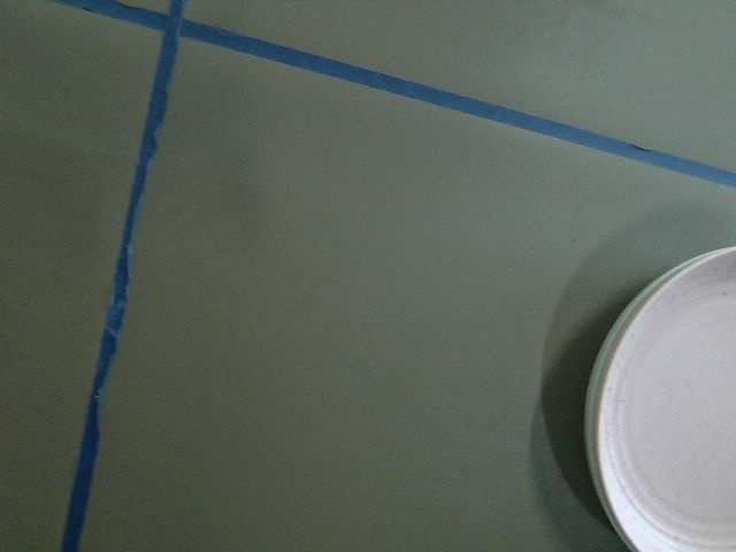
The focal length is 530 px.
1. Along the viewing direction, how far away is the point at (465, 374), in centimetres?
It's roughly 33.2 centimetres from the lens.
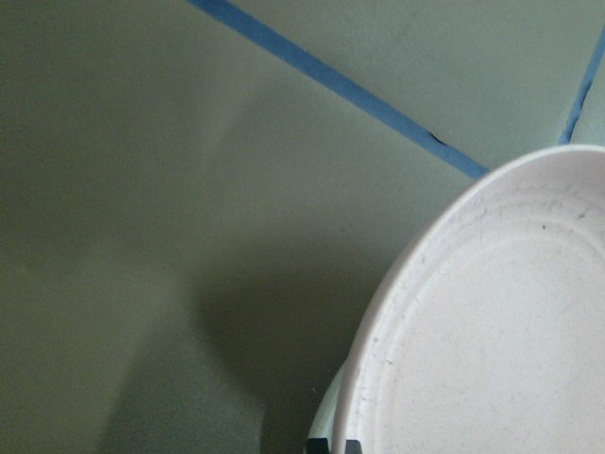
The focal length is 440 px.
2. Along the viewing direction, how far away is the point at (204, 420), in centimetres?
It's roughly 20.4 centimetres from the lens.
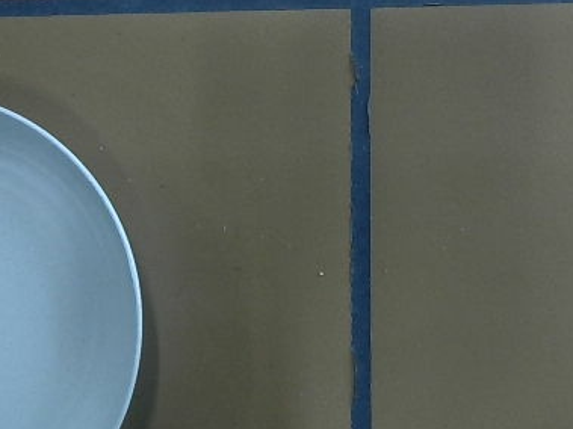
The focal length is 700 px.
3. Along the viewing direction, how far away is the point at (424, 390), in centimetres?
It's roughly 35.5 centimetres from the lens.
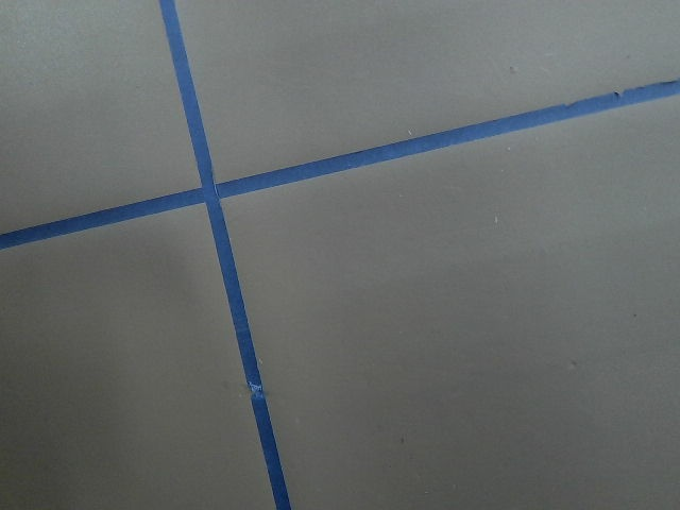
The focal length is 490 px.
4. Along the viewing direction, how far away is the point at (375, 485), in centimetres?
It's roughly 32.8 centimetres from the lens.
